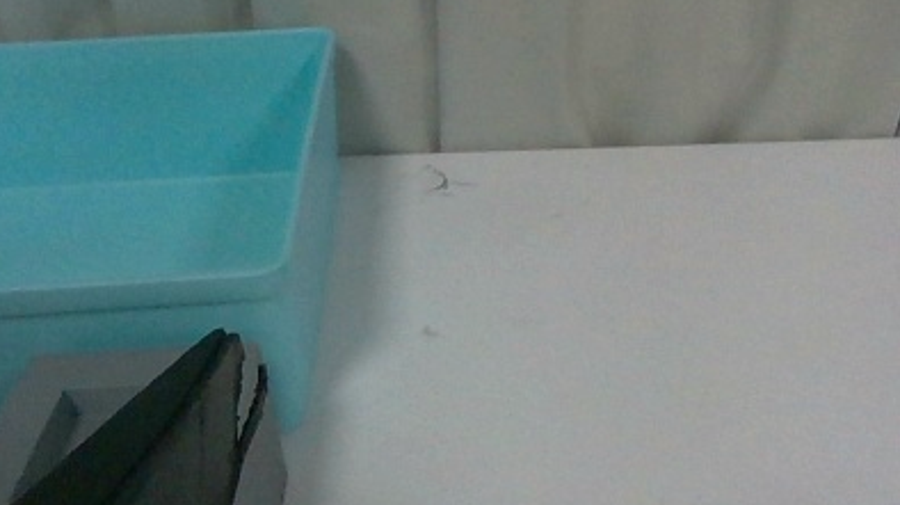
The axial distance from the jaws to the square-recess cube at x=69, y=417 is 0.161 metres.
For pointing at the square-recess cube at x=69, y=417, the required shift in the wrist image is down.
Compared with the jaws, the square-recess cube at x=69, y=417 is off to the left.
